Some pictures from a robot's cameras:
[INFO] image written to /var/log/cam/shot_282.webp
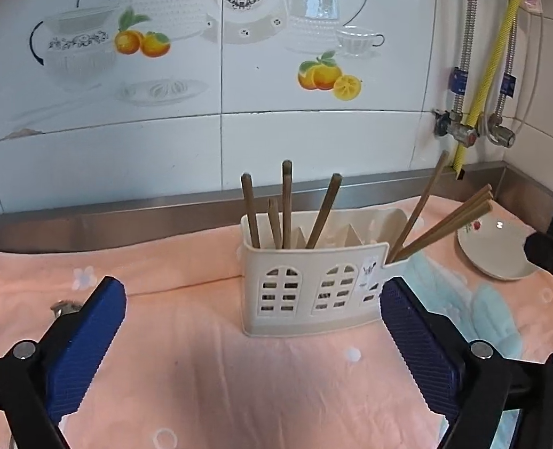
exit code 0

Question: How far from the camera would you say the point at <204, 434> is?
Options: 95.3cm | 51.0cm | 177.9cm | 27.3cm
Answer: 27.3cm

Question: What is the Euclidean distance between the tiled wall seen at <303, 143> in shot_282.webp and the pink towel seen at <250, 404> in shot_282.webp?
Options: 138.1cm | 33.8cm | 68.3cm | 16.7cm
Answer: 33.8cm

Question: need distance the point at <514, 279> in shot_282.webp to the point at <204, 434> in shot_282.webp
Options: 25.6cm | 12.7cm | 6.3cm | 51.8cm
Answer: 51.8cm

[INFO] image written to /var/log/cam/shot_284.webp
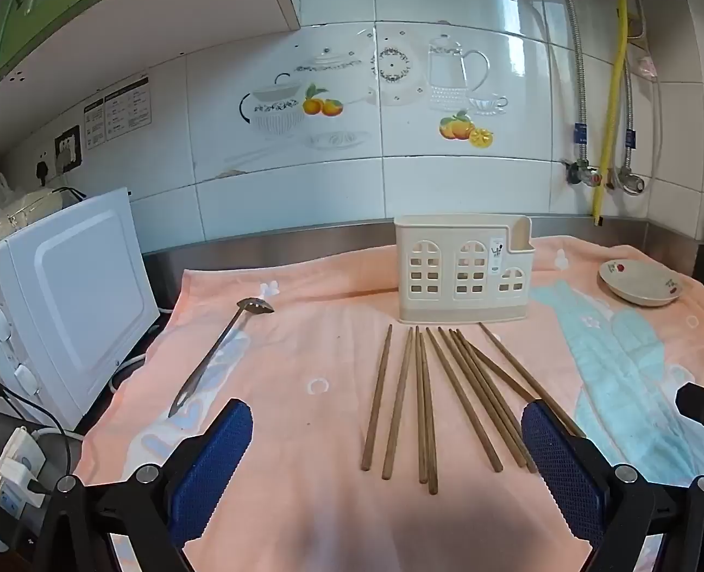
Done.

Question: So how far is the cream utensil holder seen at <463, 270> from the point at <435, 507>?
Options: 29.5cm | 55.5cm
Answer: 29.5cm

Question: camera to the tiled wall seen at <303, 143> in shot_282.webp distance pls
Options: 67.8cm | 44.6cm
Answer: 44.6cm

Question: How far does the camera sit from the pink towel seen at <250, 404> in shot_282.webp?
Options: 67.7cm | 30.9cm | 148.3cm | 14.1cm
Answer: 30.9cm

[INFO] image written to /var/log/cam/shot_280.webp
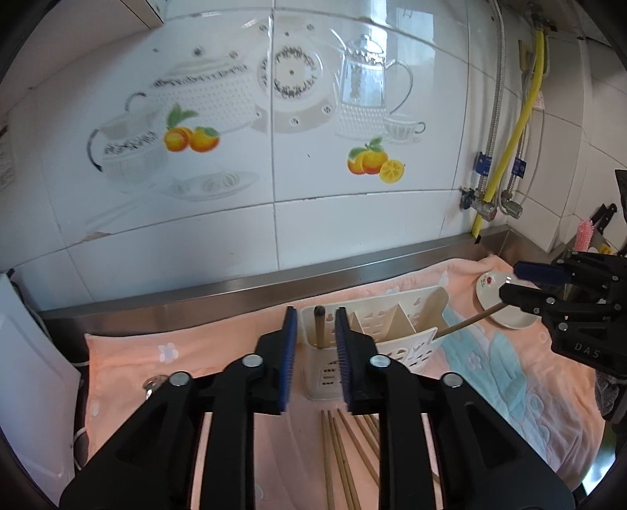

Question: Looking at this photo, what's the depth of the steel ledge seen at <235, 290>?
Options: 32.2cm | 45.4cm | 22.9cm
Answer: 32.2cm

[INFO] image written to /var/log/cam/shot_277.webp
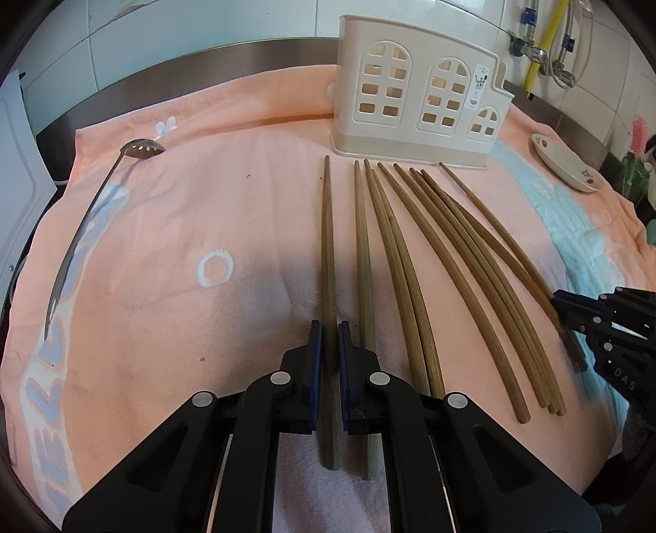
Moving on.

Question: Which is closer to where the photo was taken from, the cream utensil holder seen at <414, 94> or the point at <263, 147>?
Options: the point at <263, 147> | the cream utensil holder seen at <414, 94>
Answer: the cream utensil holder seen at <414, 94>

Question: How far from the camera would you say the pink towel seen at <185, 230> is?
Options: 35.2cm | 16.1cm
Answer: 16.1cm

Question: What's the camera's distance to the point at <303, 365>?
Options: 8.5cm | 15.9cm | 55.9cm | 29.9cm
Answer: 8.5cm

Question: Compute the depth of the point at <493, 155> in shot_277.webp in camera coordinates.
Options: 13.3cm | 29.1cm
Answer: 29.1cm

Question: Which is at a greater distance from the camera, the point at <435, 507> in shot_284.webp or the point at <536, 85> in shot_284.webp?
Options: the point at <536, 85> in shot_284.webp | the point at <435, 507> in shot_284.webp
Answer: the point at <536, 85> in shot_284.webp

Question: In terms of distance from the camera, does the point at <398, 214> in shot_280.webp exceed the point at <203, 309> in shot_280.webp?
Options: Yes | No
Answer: Yes

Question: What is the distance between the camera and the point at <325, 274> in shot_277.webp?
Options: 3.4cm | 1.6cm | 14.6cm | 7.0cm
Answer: 14.6cm

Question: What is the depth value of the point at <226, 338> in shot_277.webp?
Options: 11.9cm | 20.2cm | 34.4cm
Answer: 11.9cm

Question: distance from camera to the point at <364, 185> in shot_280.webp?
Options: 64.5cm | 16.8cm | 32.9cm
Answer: 32.9cm

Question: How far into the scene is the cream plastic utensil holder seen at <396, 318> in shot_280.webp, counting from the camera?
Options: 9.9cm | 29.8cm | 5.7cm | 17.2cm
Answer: 29.8cm

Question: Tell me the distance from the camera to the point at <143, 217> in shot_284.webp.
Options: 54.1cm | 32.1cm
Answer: 54.1cm

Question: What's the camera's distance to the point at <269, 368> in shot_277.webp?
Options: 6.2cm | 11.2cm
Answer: 11.2cm

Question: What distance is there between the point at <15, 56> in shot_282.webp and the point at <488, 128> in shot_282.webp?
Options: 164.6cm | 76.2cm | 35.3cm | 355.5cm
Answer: 76.2cm

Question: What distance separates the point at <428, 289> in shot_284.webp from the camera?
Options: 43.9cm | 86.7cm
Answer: 43.9cm

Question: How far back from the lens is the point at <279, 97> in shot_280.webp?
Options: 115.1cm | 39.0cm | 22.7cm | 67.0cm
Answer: 22.7cm

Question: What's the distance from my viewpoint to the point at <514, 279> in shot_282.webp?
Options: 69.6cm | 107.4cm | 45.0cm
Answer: 45.0cm

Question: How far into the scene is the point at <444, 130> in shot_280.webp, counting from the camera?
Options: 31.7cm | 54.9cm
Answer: 31.7cm

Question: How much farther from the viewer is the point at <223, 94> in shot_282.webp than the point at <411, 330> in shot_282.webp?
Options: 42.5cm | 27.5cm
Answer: 27.5cm

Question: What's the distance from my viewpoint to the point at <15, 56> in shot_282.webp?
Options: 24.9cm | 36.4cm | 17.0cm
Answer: 24.9cm

